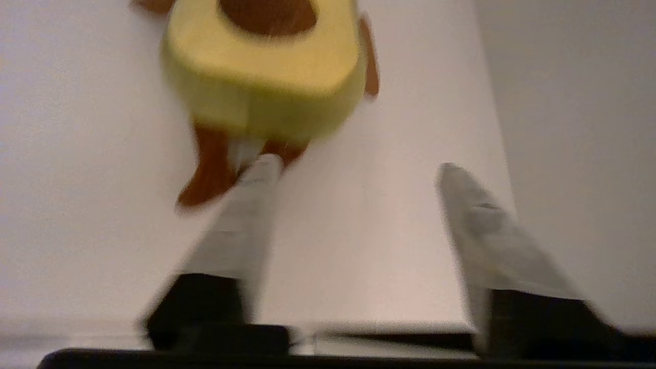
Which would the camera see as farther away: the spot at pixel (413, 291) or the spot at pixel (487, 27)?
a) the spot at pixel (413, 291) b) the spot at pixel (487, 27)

b

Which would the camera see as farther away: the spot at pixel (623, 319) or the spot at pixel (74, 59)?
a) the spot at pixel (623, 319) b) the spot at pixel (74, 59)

a

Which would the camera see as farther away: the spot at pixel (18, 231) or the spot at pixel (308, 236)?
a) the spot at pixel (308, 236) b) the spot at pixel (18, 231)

a

